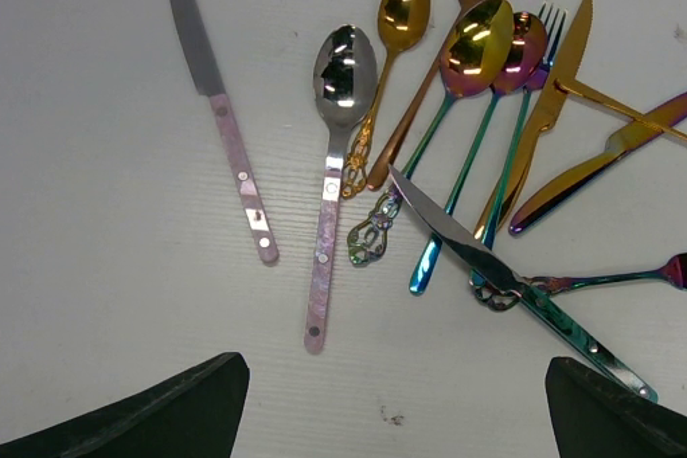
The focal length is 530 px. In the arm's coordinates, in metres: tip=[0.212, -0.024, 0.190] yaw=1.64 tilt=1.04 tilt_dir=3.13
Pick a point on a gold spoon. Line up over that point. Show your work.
Gold spoon: at (403, 8)
Spot straight below the gripper: (369, 378)
Offset right in the picture ≈ 0.018 m
Offset up in the picture ≈ 0.243 m
Picture right, in the arm's axes = (cos(yaw), sin(yaw)) = (cos(1.64), sin(1.64)) = (-0.069, 0.998)
Picture up, in the arm's axes = (-sin(yaw), cos(yaw)) = (-0.998, -0.069)
Move = offset right * picture right + offset up * picture up = 0.018 * (-0.069, 0.998) + 0.243 * (-0.998, -0.069) = (-0.244, 0.001) m
Goal = tip + move = (0.212, -0.024) + (-0.244, 0.001) = (-0.032, -0.023) m
Distance to move = sqrt((-0.244)^2 + 0.001^2) = 0.244 m
Lined up to begin with (within 0.02 m)? 0.244 >= 0.02, so no
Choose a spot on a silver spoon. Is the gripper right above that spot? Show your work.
Silver spoon: at (344, 73)
Spot straight below the gripper: (369, 378)
Offset right in the picture ≈ -0.020 m
Offset up in the picture ≈ 0.190 m
Picture right, in the arm's axes = (cos(yaw), sin(yaw)) = (cos(1.64), sin(1.64)) = (-0.069, 0.998)
Picture up, in the arm's axes = (-sin(yaw), cos(yaw)) = (-0.998, -0.069)
Move = offset right * picture right + offset up * picture up = -0.020 * (-0.069, 0.998) + 0.190 * (-0.998, -0.069) = (-0.188, -0.033) m
Goal = tip + move = (0.212, -0.024) + (-0.188, -0.033) = (0.024, -0.057) m
Distance to move = sqrt((-0.188)^2 + (-0.033)^2) = 0.191 m
Lined up (within 0.02 m)? 0.191 >= 0.02, so no
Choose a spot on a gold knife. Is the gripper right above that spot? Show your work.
Gold knife: at (547, 109)
Spot straight below the gripper: (369, 378)
Offset right in the picture ≈ 0.121 m
Offset up in the picture ≈ 0.187 m
Picture right, in the arm's axes = (cos(yaw), sin(yaw)) = (cos(1.64), sin(1.64)) = (-0.069, 0.998)
Picture up, in the arm's axes = (-sin(yaw), cos(yaw)) = (-0.998, -0.069)
Move = offset right * picture right + offset up * picture up = 0.121 * (-0.069, 0.998) + 0.187 * (-0.998, -0.069) = (-0.195, 0.108) m
Goal = tip + move = (0.212, -0.024) + (-0.195, 0.108) = (0.017, 0.084) m
Distance to move = sqrt((-0.195)^2 + 0.108^2) = 0.223 m
Lined up (within 0.02 m)? 0.223 >= 0.02, so no
